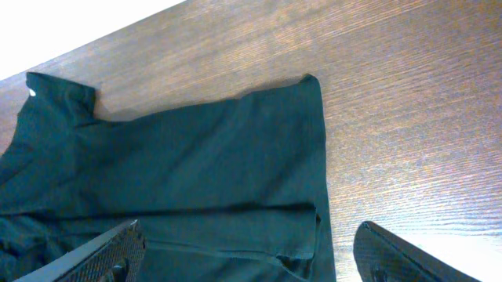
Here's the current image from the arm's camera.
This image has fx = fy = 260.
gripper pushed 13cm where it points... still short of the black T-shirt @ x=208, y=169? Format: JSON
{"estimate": true}
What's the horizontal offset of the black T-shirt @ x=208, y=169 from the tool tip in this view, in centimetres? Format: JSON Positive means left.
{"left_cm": 5.7}
